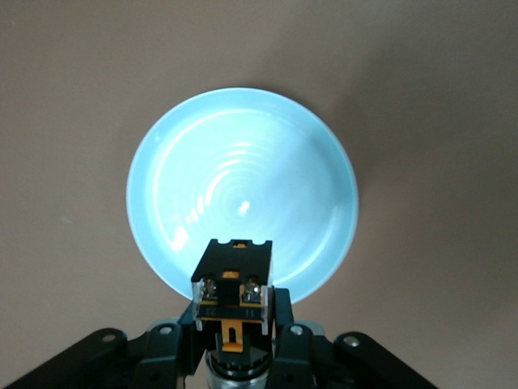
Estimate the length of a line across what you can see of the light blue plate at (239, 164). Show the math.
True span ≈ 18.4 cm
Edges: (127, 190), (357, 197)
Span in the image = √((357 − 127)² + (197 − 190)²) = 230 px
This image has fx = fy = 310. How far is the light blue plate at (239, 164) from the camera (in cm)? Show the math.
Distance from the camera = focal length × true span / span in the image = 310 × 18.4 / 230 = 24.8 cm
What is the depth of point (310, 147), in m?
0.246
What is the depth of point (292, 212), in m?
0.261
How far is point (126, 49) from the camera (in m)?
0.249
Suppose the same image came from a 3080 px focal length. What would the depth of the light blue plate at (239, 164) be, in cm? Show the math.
Distance from the camera = focal length × true span / span in the image = 3080 × 18.4 / 230 = 246.4 cm
